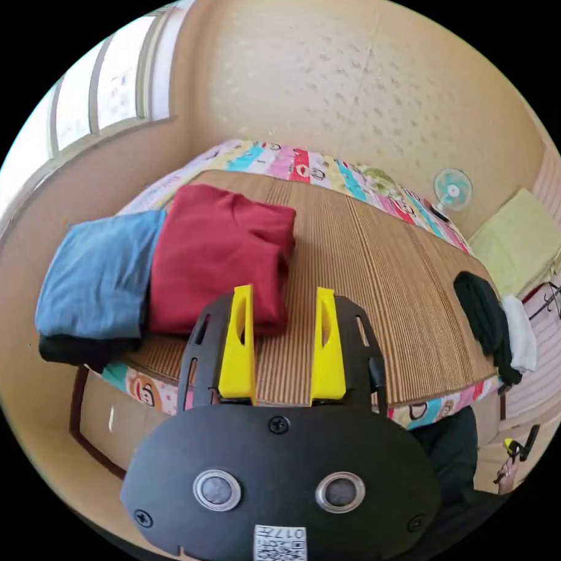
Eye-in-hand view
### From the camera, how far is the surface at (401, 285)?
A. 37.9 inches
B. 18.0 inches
B.

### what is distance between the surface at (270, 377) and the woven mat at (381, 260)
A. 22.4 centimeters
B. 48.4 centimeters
B.

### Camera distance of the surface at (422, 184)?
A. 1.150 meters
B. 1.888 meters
A.

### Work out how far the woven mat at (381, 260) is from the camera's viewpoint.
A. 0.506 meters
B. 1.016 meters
A.

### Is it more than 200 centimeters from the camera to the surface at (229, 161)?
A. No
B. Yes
A.

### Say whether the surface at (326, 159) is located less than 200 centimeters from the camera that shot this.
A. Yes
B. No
A.

